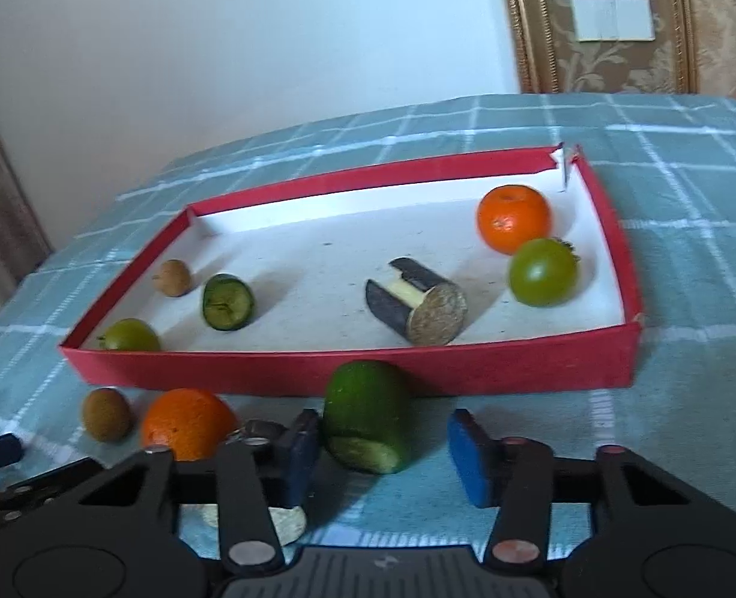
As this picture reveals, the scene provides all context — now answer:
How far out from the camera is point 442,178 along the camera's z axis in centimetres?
30.8

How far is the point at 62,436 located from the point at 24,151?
1054 mm

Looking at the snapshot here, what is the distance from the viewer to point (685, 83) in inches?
26.41

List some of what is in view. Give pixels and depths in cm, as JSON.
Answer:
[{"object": "green cut fruit", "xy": [368, 422], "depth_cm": 14.4}, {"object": "red box", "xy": [508, 376], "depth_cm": 16.1}]

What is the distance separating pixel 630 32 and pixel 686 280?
0.735 meters

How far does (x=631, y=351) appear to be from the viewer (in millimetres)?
143

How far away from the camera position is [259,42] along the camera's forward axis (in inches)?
29.89

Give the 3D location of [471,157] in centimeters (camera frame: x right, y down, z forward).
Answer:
(7.1, -9.9, 29.7)

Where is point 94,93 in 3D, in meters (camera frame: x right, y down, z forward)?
(-0.621, -0.468, 0.801)

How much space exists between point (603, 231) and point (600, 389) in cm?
9.1

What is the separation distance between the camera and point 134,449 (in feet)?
0.647

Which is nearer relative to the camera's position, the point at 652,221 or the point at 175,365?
the point at 175,365

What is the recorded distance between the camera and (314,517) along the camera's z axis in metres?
0.148

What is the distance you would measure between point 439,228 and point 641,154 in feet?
0.695

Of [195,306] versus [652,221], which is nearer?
[652,221]

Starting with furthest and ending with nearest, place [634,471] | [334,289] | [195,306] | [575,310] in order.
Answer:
[195,306], [334,289], [575,310], [634,471]

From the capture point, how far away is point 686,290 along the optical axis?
188mm

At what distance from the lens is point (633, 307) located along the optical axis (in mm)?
151
